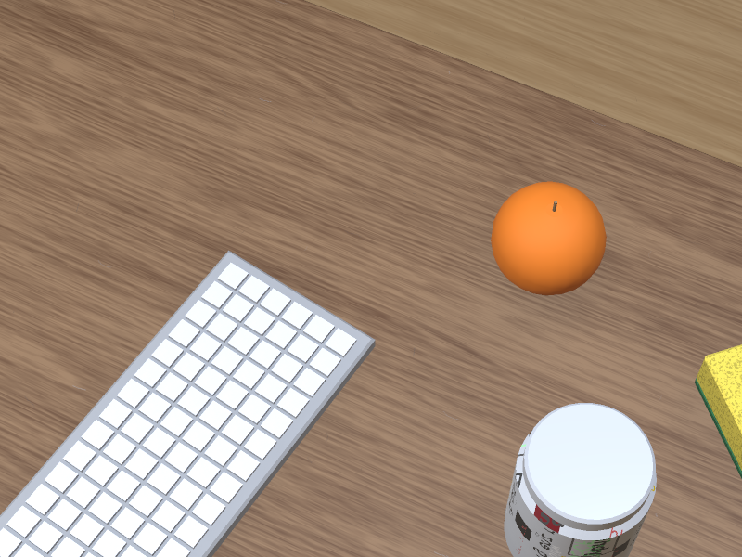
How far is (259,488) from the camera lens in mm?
1021

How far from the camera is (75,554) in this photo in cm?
99.2

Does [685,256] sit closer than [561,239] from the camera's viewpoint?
No

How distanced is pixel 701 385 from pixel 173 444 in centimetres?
36.8

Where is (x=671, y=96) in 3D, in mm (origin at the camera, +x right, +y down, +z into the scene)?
(430, -261, 2187)

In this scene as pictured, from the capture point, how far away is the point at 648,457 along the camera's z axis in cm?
92.1

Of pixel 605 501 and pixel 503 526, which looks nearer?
pixel 605 501

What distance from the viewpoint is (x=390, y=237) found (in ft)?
3.727

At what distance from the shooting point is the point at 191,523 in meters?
1.003

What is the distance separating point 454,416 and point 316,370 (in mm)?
101

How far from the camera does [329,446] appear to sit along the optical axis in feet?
3.445

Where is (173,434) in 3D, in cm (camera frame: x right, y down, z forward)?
(-13.4, 10.6, 103.8)

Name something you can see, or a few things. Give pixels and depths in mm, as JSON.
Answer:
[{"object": "keyboard", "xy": [190, 425], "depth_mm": 1042}]

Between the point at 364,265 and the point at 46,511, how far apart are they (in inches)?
11.42

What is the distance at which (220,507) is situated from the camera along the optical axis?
1.009 m

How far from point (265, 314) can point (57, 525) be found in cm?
20.6

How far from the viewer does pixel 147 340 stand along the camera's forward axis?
1.091 meters
